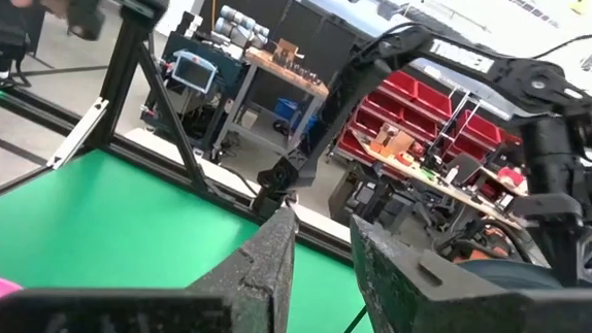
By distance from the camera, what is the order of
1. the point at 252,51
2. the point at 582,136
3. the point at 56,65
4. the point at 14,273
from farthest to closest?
the point at 56,65 > the point at 252,51 > the point at 582,136 > the point at 14,273

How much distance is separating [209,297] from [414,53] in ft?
1.828

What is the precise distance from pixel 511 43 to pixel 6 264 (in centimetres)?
448.4

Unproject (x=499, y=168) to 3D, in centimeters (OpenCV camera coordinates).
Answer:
(212.2, 2.1, 352.8)

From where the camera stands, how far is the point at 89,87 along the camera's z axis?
2.793 meters

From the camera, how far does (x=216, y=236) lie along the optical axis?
57.0 centimetres

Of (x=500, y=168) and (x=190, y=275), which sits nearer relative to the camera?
(x=190, y=275)

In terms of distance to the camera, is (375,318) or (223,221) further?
(223,221)

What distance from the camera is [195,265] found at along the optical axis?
19.25 inches

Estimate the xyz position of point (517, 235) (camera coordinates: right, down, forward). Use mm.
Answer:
(1875, 586, 2878)

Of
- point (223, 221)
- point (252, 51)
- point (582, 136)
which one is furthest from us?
point (252, 51)

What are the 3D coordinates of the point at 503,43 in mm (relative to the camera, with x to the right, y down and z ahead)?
(2263, -1340, 3663)

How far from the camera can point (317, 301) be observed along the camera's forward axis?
555mm

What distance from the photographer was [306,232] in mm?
718

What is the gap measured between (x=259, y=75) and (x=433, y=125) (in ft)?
6.760

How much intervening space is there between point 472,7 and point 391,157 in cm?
204.4

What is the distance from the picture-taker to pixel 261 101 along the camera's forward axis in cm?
330.3

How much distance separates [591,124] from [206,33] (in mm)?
2610

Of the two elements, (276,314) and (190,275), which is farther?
(190,275)

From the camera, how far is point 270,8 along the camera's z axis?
11.514 ft

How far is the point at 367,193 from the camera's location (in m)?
2.810

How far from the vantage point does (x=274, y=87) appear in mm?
3258

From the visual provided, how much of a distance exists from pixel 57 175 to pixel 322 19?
11.410 feet
